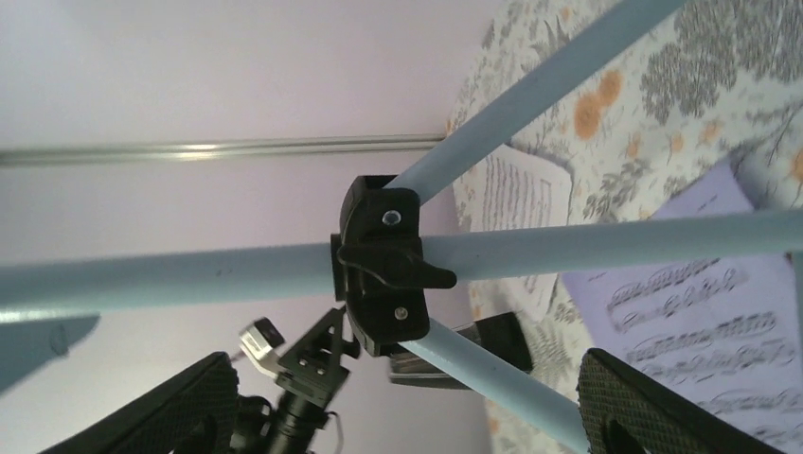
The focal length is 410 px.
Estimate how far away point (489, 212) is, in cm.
69.5
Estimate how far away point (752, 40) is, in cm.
25.2
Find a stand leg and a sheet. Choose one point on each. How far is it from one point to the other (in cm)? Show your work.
Stand leg: at (450, 352), depth ≈ 13.4 cm
Sheet: at (695, 319), depth ≈ 30.4 cm
Gap in the image plane ≈ 20.7 cm
Depth gap = 30.4 - 13.4 = 17.0 cm
Straight-line distance = √(gap in the image plane² + depth gap²) = √(20.7² + 17.0²) = 26.8 cm
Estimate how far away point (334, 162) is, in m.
0.932
